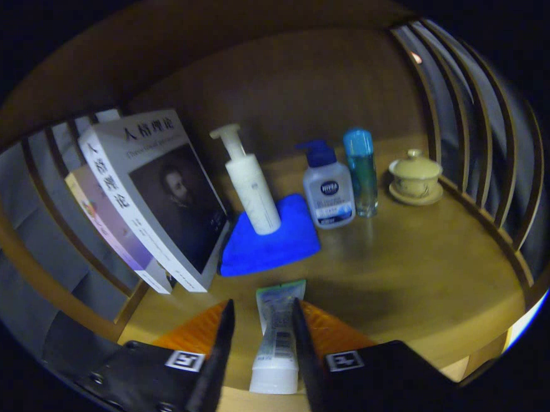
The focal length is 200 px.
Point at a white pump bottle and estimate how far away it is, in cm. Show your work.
Position in the image: (250, 186)
Opposite edges: (233, 186), (263, 172)
Span in the image = √((263 - 233)² + (186 - 172)²) = 33 px
True span ≈ 4.3 cm
Distance = focal length · true span / span in the image = 200 · 4.3 / 33 = 26.1 cm
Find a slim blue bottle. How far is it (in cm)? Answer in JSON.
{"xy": [361, 171], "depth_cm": 22.6}
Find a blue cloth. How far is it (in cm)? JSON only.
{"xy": [272, 242], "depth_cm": 26.1}
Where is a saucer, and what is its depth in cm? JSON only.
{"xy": [426, 200], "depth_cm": 22.7}
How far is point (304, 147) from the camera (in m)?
0.215
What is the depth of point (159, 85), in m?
0.245
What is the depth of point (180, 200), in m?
0.239
